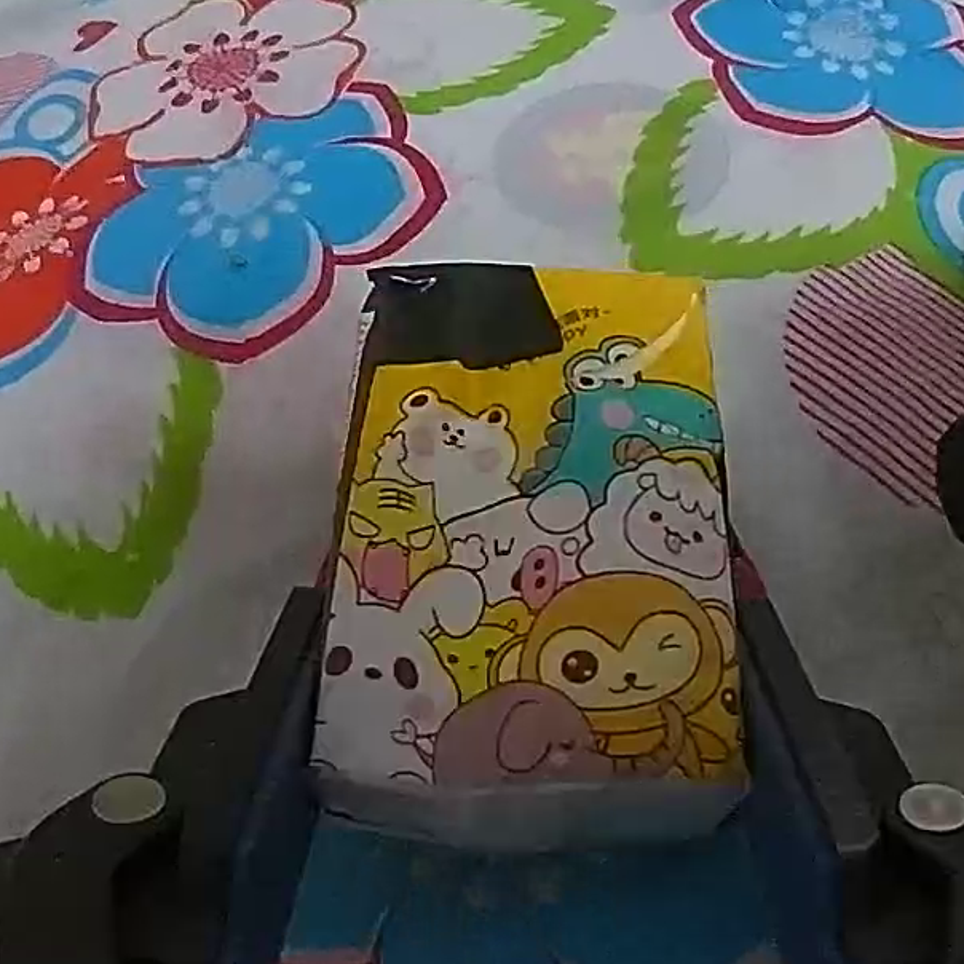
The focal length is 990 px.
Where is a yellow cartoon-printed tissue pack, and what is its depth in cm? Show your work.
Pixel: (532, 655)
Edge pixels: (335, 556), (731, 556)
Size in the image = 731 − 335 = 396 px
Actual size ≈ 4.5 cm
Depth = focal length × actual size / size in the image = 990 × 4.5 / 396 = 11.2 cm
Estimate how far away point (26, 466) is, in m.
0.153
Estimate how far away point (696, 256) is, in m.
0.174
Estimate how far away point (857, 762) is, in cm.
8.2
